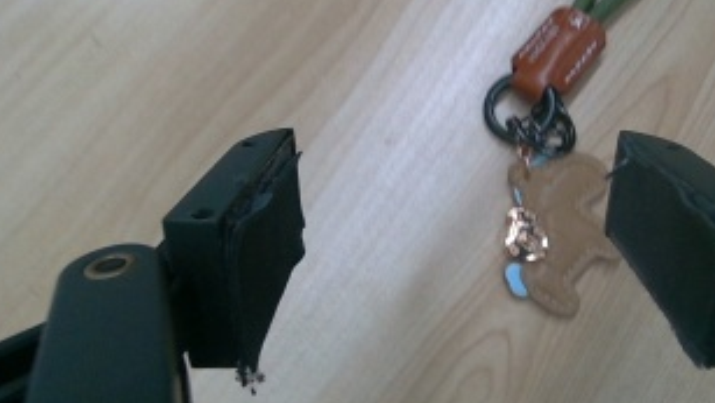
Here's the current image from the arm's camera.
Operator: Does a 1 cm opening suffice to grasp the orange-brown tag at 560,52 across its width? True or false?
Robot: false
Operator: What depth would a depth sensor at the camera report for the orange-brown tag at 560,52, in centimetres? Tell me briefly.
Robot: 19.0 cm or so.
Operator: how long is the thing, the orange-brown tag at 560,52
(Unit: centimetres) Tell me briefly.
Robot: Best guess, 3.9 cm.
